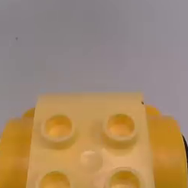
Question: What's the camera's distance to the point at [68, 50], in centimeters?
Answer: 16.1 cm

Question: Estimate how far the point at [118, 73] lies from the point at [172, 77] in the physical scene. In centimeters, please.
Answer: 2.5 cm

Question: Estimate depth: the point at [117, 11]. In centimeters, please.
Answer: 17.6 cm

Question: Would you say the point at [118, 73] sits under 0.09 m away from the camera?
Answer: no

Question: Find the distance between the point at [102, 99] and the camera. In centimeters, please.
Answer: 8.3 cm

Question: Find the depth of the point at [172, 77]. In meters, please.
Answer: 0.143 m

